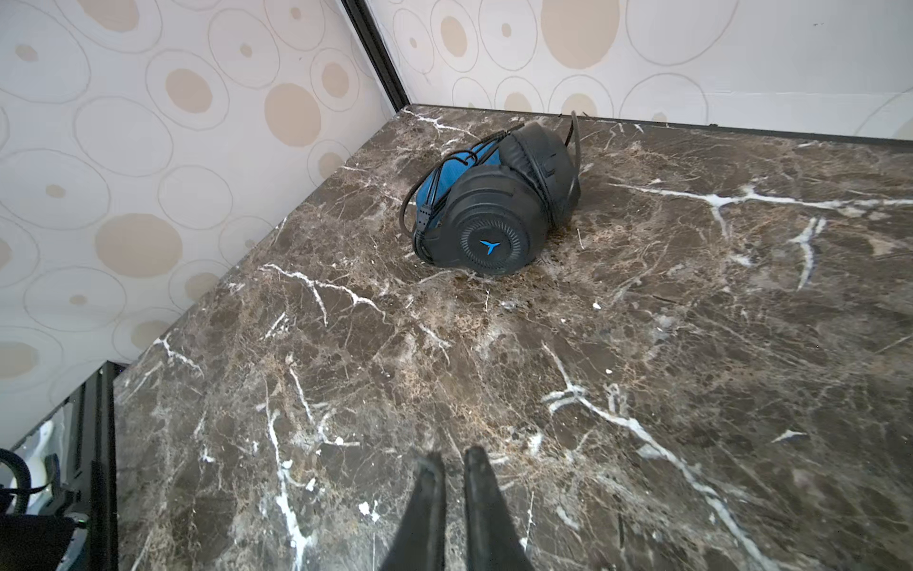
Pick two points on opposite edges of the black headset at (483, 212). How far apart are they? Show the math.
Physical span: about 17.9 cm
Endpoints: (412, 246), (579, 168)
Span in pixels = sqrt((579 - 412)^2 + (246 - 168)^2) = 184 px
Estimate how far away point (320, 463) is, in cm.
29.7
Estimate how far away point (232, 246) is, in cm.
62.4
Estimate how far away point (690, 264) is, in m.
0.274
